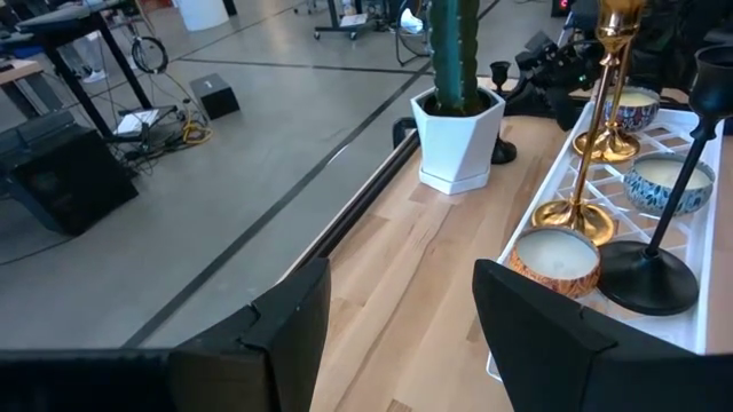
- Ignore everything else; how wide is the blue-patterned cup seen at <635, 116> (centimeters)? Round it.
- 4 cm
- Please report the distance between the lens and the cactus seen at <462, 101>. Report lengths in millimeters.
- 540 mm
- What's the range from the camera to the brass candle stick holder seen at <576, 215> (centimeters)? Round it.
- 32 cm
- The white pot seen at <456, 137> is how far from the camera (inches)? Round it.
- 22 in
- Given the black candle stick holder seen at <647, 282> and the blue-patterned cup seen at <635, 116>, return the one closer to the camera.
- the black candle stick holder
